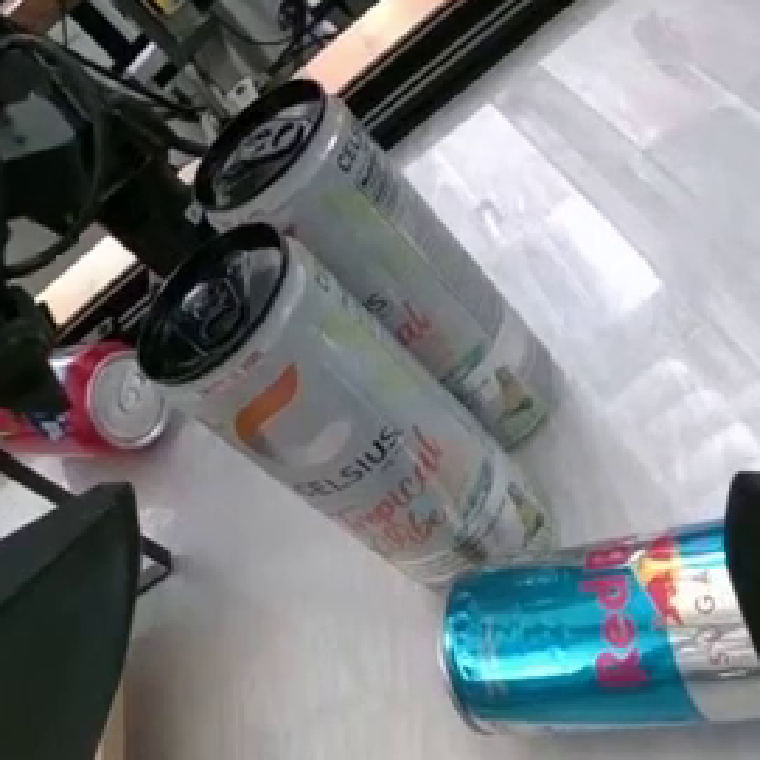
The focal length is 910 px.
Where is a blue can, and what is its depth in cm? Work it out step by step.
Pixel: (682, 609)
Edge pixels: (587, 549), (618, 725)
Size in the image = √((618 − 587)² + (725 − 549)²) = 179 px
Real size ≈ 4.7 cm
Distance from the camera = focal length × real size ÷ size in the image = 910 × 4.7 ÷ 179 = 23.9 cm
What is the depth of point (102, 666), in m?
0.090
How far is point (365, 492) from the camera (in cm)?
27.2
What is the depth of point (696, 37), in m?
0.440
